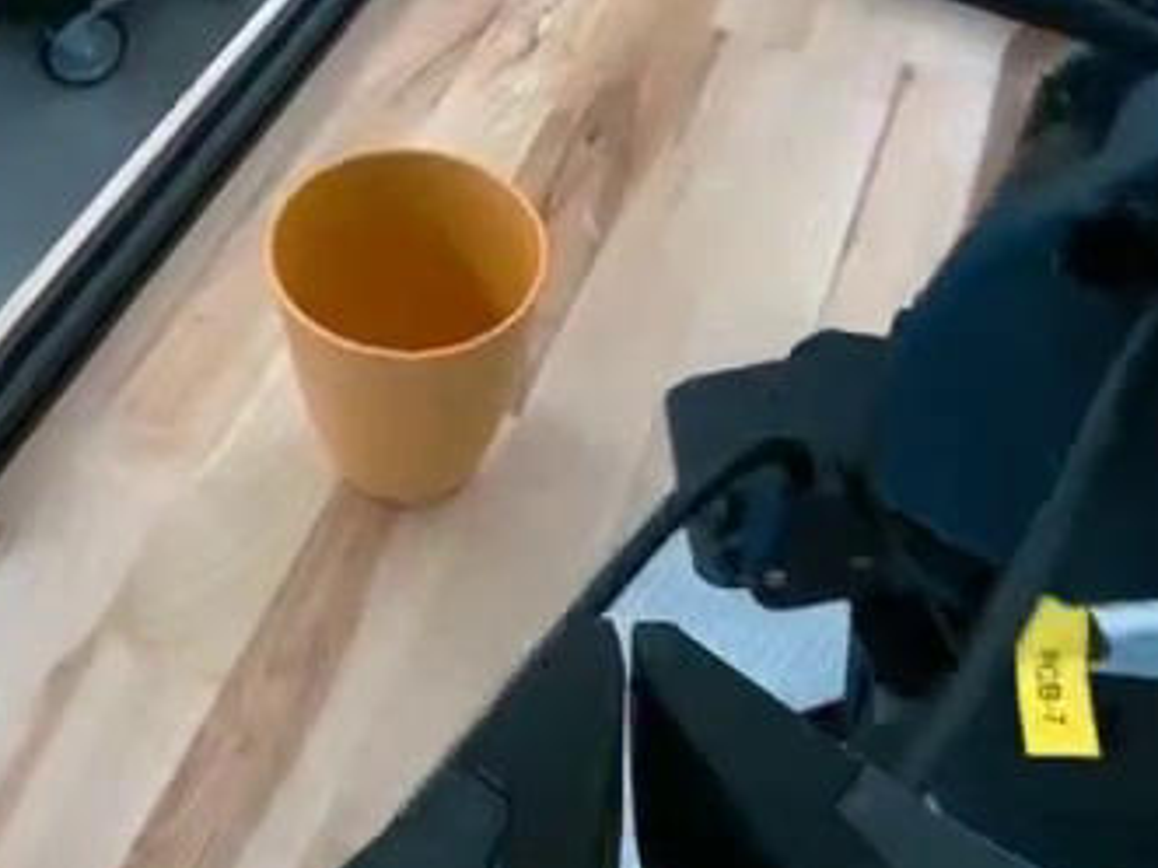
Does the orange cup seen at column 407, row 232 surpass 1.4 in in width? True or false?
true
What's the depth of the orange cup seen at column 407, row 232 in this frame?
It's roughly 13.8 in from the lens.
